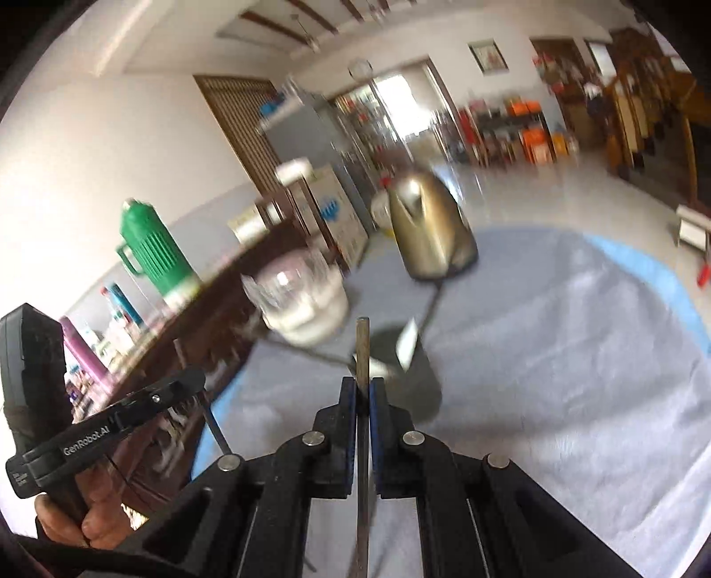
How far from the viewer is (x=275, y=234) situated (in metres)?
0.83

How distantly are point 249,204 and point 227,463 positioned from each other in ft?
8.12

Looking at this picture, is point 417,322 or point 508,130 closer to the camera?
point 417,322

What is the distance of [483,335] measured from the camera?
1.108 feet

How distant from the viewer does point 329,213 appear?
2.09 meters

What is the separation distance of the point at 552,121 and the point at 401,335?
15.369 ft

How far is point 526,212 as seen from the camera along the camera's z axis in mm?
1821

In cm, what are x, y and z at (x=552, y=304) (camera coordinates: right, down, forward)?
(27.0, -1.3, 31.1)

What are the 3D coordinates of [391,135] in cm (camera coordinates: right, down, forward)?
(52.5, -280.3, 363.0)

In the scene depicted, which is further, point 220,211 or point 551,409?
point 220,211

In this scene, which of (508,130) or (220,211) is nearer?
(220,211)

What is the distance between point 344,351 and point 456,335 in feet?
0.61

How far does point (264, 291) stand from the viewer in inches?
18.42

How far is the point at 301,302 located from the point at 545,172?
11.345 feet

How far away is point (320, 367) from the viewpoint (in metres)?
0.45

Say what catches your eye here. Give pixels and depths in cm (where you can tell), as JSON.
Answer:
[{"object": "holder", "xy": [422, 387]}, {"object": "brass-coloured kettle", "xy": [427, 226], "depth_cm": 44.4}, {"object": "green thermos", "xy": [156, 250], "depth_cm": 57.7}, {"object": "plastic bag", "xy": [306, 307], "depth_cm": 46.8}]

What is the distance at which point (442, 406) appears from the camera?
287mm

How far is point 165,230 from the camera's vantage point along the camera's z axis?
608 millimetres
